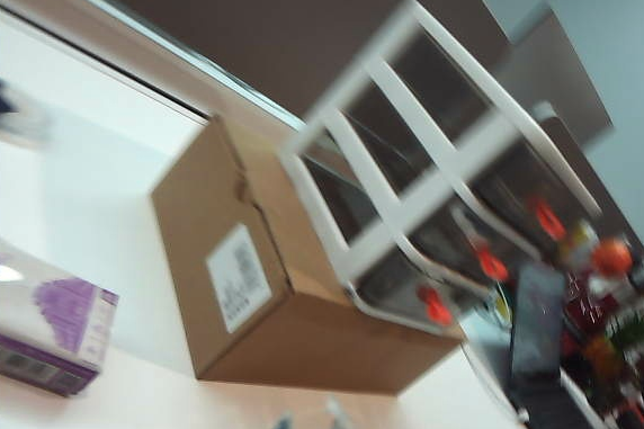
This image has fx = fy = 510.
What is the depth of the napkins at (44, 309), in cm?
22.9
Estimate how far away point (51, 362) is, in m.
0.23
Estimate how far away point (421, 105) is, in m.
0.35
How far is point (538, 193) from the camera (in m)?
0.35
